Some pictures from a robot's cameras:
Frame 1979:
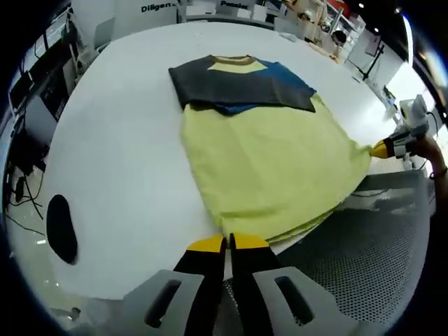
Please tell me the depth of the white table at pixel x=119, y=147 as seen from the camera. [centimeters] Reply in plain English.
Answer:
Maybe 17.7 cm.
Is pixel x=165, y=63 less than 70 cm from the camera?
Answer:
yep
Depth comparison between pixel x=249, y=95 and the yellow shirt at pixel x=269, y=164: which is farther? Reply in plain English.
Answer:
Looks like pixel x=249, y=95.
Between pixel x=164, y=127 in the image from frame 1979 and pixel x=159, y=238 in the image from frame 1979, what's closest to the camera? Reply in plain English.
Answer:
Pixel x=159, y=238 in the image from frame 1979, by the look of it.
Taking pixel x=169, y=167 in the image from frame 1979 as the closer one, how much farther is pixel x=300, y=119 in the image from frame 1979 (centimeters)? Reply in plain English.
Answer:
Just about 7.7 cm.
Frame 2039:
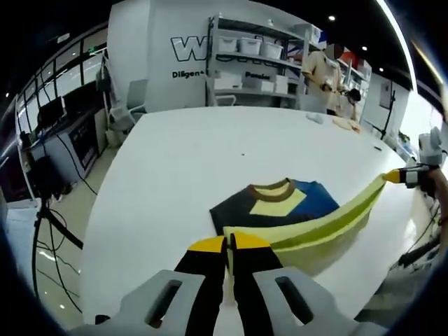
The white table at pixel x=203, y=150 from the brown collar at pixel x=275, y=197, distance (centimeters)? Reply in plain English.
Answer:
~28.8 cm
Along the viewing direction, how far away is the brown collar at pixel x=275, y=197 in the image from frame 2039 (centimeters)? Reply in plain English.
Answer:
Around 35.3 cm.
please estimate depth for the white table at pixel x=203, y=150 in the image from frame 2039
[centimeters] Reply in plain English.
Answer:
It's about 50.9 cm away.
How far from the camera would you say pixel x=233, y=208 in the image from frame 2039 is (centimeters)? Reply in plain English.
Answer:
The camera is 32.2 cm from pixel x=233, y=208 in the image from frame 2039.
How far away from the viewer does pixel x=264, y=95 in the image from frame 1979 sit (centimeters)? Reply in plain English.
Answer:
I'd estimate 26.1 cm.
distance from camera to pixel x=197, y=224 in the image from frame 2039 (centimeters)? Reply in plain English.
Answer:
Pixel x=197, y=224 in the image from frame 2039 sits about 29.0 cm away.
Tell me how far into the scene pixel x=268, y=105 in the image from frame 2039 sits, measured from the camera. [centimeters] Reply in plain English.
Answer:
Roughly 276.2 cm.
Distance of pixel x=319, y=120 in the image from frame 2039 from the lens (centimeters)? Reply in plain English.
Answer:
It's about 90.1 cm away.
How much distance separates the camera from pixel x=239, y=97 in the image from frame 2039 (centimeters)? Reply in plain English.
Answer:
It's about 241.4 cm away.
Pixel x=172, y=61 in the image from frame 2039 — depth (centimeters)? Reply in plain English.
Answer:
Around 181.0 cm.
